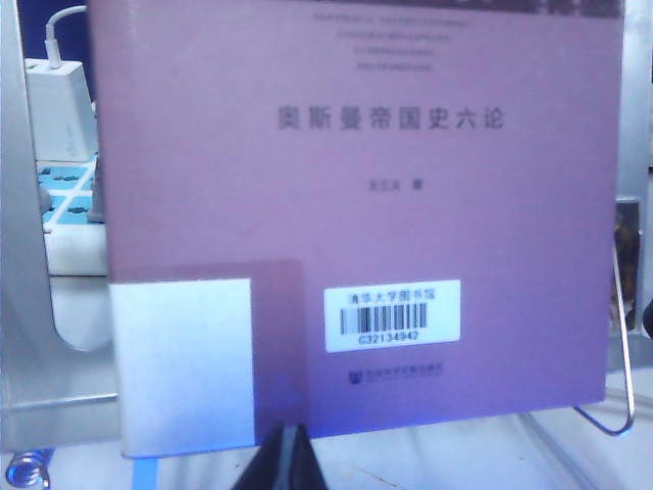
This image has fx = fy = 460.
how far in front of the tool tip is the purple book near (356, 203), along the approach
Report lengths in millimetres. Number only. 52
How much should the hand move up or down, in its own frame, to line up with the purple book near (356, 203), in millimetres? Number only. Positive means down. -28
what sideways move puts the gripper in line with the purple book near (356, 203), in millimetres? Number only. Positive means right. 15
